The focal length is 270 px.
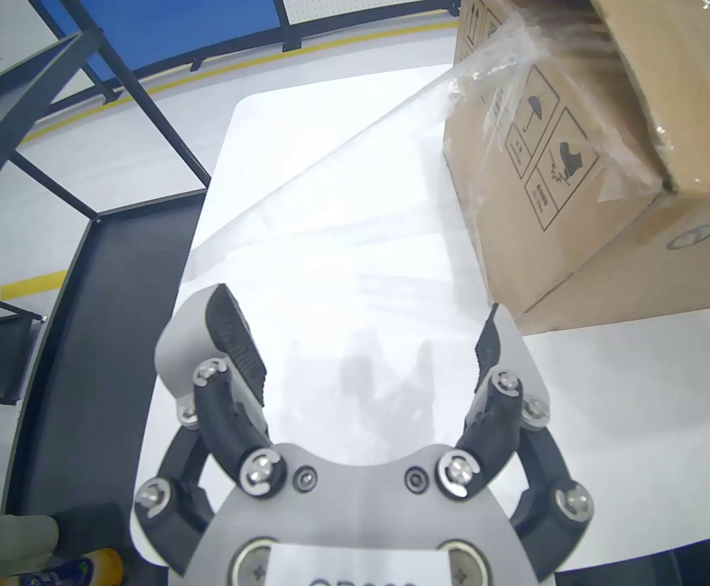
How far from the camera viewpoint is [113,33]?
1509mm

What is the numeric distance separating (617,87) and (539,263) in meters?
0.090

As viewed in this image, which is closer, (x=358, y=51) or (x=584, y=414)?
(x=584, y=414)

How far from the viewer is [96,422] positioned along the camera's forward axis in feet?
1.478

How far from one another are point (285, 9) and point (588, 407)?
251.8 centimetres

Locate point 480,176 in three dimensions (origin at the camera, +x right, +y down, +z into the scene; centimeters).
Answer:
(9.8, -9.7, 21.8)

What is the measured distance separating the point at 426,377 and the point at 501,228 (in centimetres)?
13.0

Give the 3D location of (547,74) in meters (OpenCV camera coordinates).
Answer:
(0.089, -0.106, 0.118)

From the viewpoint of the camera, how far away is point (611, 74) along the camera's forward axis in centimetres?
10.4

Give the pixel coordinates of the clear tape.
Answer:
(499, 72)

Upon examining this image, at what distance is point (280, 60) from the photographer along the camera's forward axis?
171.1 cm

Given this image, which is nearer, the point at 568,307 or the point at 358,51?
the point at 568,307

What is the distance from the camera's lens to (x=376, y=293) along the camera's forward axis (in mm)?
254

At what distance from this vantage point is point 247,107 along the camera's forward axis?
0.416 meters

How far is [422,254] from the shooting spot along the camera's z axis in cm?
26.4

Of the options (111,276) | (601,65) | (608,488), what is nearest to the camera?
(601,65)

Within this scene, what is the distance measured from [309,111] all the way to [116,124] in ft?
6.866

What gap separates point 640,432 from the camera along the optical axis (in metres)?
0.174
